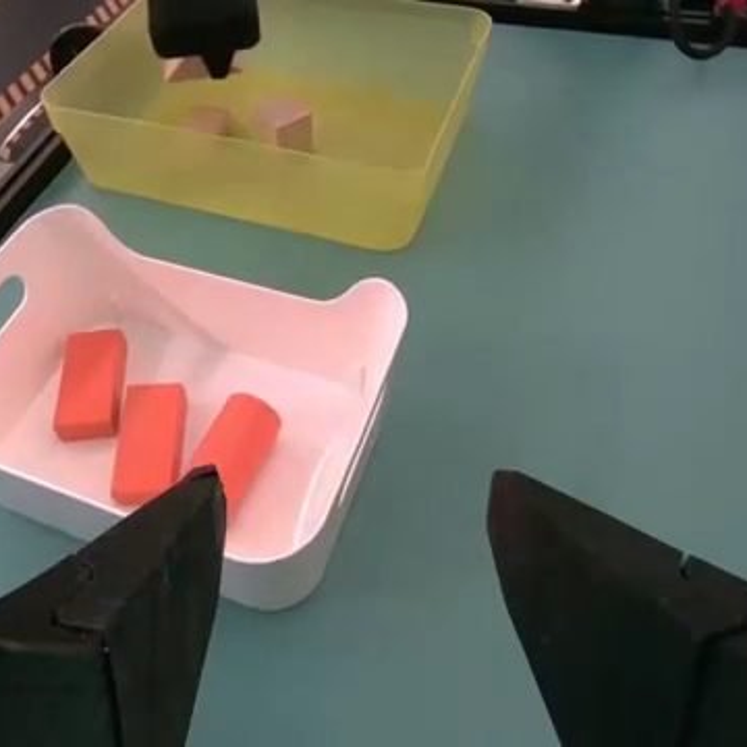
Query: How far off are the gripper fingertips from the red block near <148, 463>, in m? Answer in JSON.
Result: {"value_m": 0.23}
